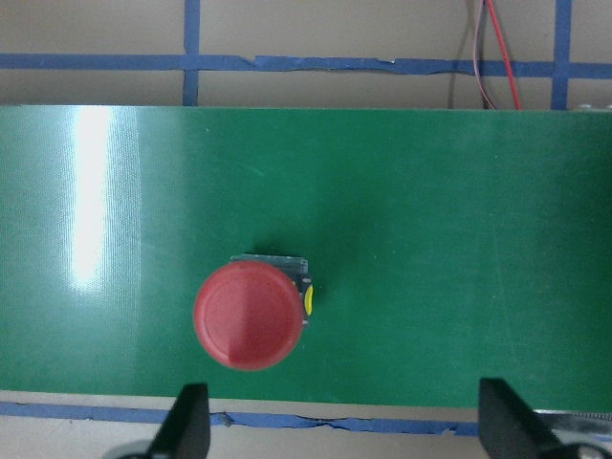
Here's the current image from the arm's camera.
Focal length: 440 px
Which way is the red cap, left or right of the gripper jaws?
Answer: Left.
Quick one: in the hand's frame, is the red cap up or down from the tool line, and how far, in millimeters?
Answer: 29 mm up.
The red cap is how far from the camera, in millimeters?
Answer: 156 mm.
